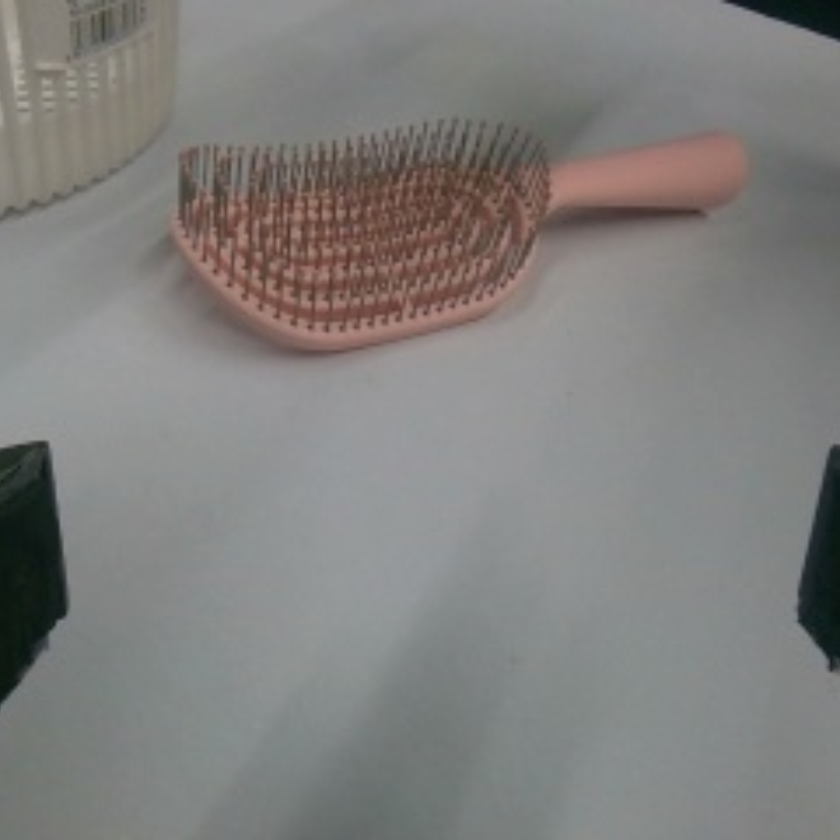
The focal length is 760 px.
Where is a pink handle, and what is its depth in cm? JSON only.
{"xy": [680, 173], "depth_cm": 28.3}
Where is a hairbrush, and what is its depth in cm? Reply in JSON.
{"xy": [355, 236], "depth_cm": 24.1}
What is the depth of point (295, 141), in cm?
29.5
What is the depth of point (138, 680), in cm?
15.1
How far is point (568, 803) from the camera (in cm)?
15.0
